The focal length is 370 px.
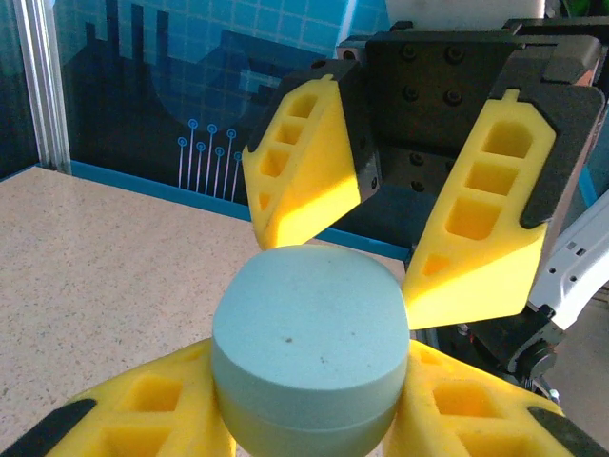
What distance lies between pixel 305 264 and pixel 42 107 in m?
0.78

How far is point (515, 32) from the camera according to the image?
4.46 inches

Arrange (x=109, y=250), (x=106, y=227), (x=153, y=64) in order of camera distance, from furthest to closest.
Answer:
1. (x=153, y=64)
2. (x=106, y=227)
3. (x=109, y=250)

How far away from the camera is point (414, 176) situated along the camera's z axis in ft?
0.54

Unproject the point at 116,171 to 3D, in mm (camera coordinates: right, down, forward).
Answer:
(-379, -113, 743)

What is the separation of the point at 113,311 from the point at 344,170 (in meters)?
0.40

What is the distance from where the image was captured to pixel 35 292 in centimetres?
43.8

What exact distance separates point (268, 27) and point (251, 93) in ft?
0.35

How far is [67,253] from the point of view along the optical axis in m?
0.51

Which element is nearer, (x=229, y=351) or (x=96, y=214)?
(x=229, y=351)

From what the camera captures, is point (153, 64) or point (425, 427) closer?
point (425, 427)

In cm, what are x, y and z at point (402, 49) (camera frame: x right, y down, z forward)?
(3.4, -6.3, 12.9)

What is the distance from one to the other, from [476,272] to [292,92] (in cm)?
9.0

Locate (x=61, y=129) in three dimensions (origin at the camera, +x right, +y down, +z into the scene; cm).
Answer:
(-46.3, -18.8, 69.8)

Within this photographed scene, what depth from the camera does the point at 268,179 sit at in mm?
124

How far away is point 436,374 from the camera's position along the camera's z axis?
68 mm

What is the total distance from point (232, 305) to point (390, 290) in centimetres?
3.2

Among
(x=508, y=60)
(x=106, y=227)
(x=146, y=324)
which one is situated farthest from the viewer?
(x=106, y=227)

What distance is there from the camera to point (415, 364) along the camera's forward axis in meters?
0.07

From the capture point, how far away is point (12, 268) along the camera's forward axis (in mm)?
461

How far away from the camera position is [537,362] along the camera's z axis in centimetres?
35.2

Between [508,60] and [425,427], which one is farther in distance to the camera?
[508,60]

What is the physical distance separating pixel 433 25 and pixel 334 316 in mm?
123
